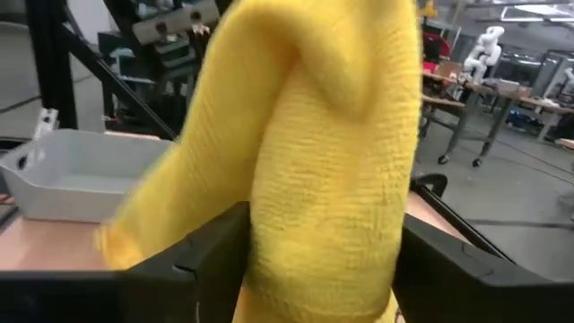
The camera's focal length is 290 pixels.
Tell me the distance between the camera and the yellow towel at pixel x=298, y=143.
A. 8.4 centimetres
B. 13.3 centimetres
A
From what the wrist cam shows, up or down to be dead-on the yellow towel at pixel x=298, y=143?
A. down
B. up
B
